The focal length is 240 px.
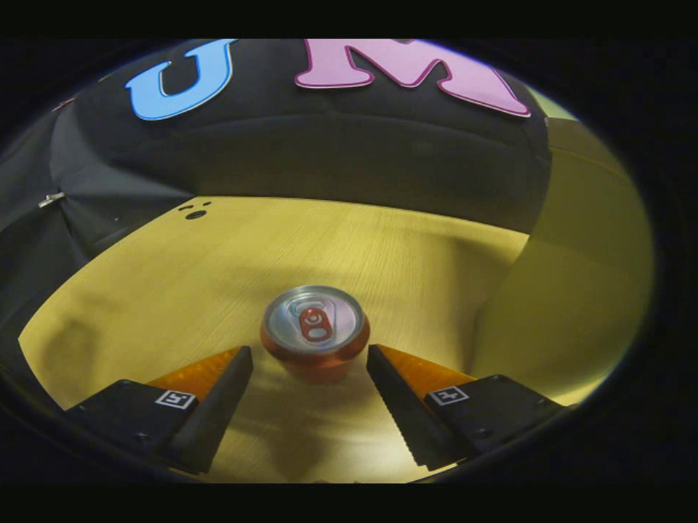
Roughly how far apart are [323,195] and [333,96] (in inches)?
11.03

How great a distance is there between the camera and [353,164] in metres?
0.42

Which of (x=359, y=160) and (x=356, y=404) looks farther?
(x=359, y=160)

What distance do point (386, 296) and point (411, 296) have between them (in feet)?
0.12

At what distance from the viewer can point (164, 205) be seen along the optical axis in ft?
1.76

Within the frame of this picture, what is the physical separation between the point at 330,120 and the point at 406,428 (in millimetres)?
454

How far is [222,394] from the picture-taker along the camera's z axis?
78 millimetres

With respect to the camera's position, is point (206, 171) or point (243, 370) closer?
point (243, 370)

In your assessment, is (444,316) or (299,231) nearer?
(444,316)

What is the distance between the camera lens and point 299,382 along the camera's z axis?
0.19 m

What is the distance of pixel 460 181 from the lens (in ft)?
1.30

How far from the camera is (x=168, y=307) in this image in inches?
9.88

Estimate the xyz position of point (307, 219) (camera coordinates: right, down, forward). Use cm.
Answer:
(-8.5, -10.2, 46.9)

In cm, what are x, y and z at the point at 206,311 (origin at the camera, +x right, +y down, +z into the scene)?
(-18.8, 7.6, 25.4)

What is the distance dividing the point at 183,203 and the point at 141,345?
604 millimetres

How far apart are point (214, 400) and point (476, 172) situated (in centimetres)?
50.0

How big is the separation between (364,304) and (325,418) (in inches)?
6.33

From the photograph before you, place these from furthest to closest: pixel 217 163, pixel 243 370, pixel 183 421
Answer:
pixel 217 163, pixel 243 370, pixel 183 421

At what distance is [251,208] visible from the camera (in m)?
0.52

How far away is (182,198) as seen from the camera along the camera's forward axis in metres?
0.57

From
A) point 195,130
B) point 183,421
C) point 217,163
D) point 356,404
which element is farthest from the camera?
point 217,163

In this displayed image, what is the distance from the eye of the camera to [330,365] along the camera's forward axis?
0.11 metres

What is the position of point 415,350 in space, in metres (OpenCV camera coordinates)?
(0.077, 0.108, 0.226)
